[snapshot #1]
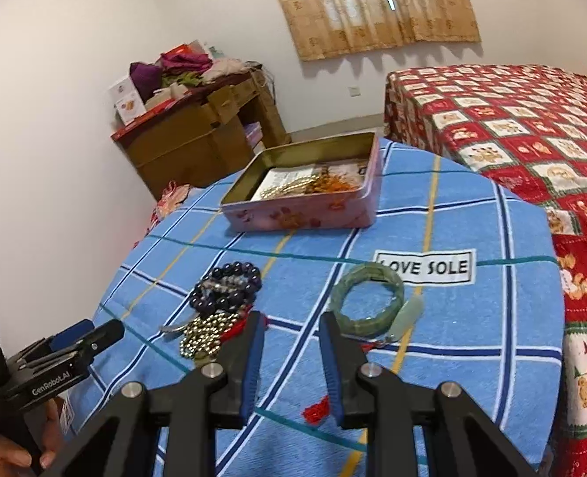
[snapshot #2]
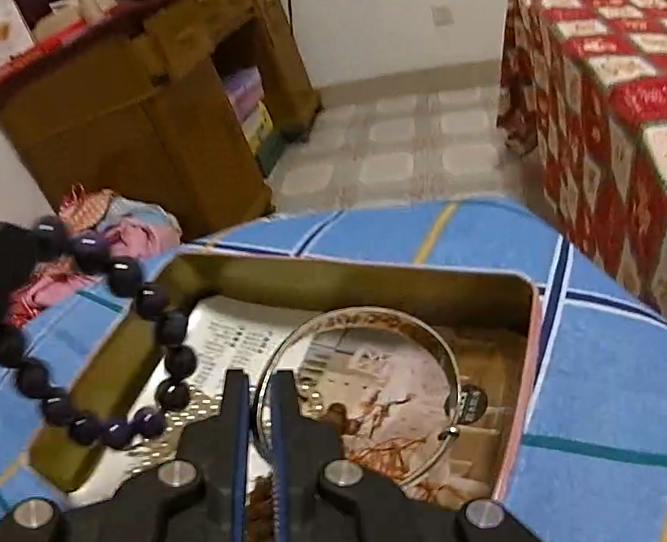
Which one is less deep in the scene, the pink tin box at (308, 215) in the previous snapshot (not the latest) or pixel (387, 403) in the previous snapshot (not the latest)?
Pixel (387, 403) in the previous snapshot (not the latest)
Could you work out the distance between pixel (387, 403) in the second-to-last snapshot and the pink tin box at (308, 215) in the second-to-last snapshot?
252 millimeters
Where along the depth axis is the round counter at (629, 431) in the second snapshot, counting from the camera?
149 millimeters
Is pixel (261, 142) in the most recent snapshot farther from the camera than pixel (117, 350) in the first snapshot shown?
Yep
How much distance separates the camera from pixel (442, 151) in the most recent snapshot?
1551 millimeters
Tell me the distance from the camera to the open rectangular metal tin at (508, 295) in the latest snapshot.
179 millimeters
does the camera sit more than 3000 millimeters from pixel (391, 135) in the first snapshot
Nope
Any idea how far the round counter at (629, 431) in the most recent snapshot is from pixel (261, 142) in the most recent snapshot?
1639 millimeters
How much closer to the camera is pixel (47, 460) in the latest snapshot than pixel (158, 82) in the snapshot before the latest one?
1009 millimeters
